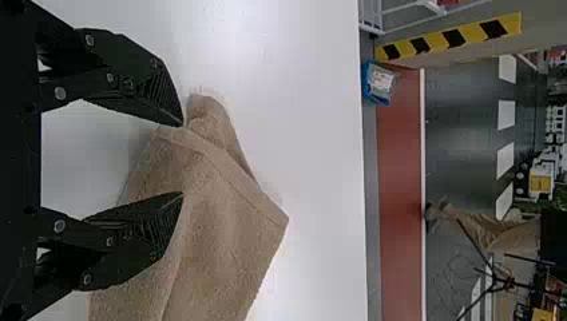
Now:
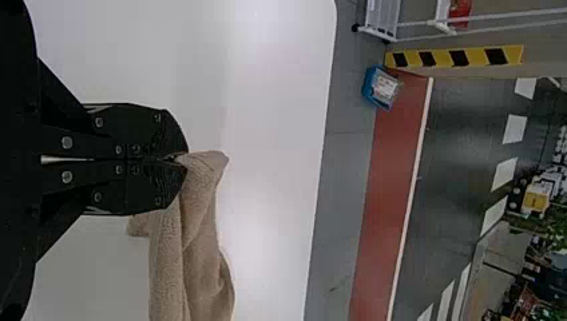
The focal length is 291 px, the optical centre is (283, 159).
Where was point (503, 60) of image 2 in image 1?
[502, 31]
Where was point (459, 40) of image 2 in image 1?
[450, 20]
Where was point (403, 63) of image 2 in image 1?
[395, 54]
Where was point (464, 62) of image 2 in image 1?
[460, 41]
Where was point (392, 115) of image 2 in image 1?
[392, 110]
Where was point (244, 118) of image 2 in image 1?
[256, 64]
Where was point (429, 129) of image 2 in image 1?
[429, 121]
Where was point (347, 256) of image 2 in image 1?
[370, 268]
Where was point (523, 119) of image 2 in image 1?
[512, 104]
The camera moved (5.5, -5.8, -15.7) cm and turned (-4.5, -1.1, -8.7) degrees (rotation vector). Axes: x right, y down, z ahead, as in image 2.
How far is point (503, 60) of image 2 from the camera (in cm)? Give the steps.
In image 1: (502, 31)
Lens distortion: small
Without the rotation = (502, 31) rotated by (4.5, 1.1, 8.7) degrees = (538, 38)
Disparity in x = 538 - 503 = 35 px
Pixels from centre = 538 - 283 = 255 px
Depth = (focal length × move right - pixels from centre × move ahead) / disparity = (291 × 5.5 - 255 × (-15.7)) / 35 = (1600.5 - (-4003.5)) / 35 = 5604 / 35 = 160.1 cm
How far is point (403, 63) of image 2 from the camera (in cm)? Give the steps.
In image 1: (395, 54)
Lens distortion: small
Without the rotation = (395, 54) rotated by (4.5, 1.1, 8.7) degrees = (422, 46)
Disparity in x = 422 - 403 = 19 px
Pixels from centre = 422 - 283 = 139 px
Depth = (focal length × move right - pixels from centre × move ahead) / disparity = (291 × 5.5 - 139 × (-15.7)) / 19 = (1600.5 - (-2182.3)) / 19 = 3782.8 / 19 = 199.1 cm
